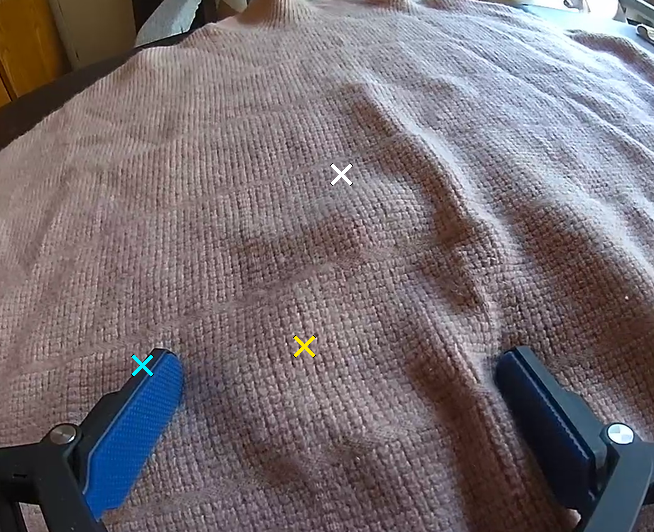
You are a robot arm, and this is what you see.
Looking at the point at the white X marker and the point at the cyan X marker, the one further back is the point at the white X marker.
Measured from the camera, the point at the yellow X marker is 11.7 cm away.
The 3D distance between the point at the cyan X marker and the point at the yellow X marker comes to 5.0 cm.
